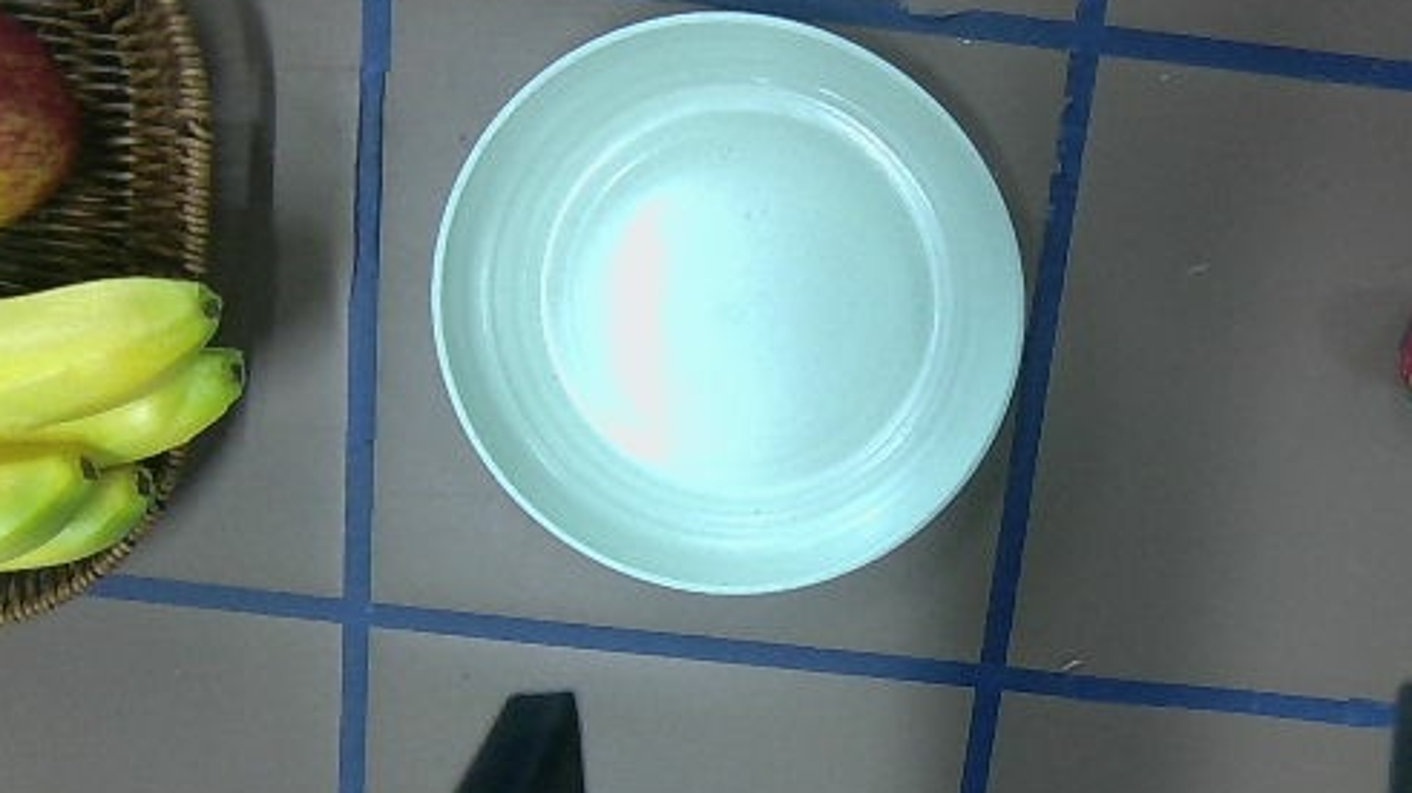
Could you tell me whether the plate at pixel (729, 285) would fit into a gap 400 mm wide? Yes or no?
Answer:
yes
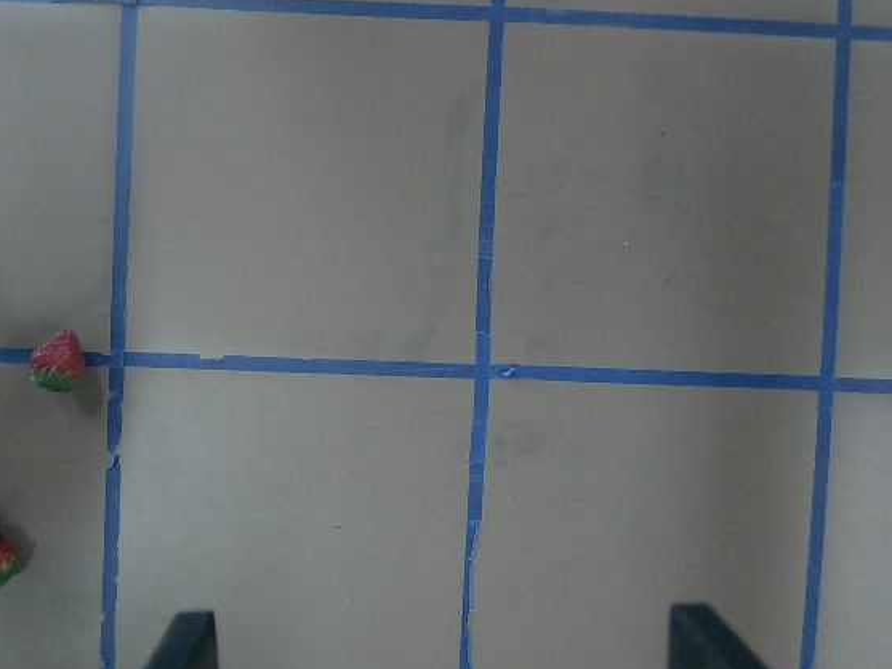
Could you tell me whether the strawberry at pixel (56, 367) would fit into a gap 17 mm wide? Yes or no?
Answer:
no
